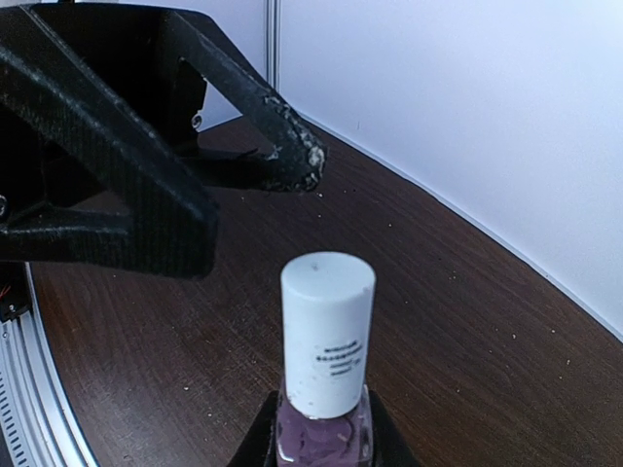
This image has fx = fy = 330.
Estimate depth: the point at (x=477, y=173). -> 563 mm
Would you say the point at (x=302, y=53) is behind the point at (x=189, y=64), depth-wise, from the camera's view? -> Yes
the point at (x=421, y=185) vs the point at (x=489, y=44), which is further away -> The point at (x=421, y=185)
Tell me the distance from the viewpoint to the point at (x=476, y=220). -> 597 mm
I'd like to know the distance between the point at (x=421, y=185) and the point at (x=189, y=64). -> 618 mm
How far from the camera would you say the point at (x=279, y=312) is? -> 437 mm
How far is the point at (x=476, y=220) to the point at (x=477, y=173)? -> 94 mm
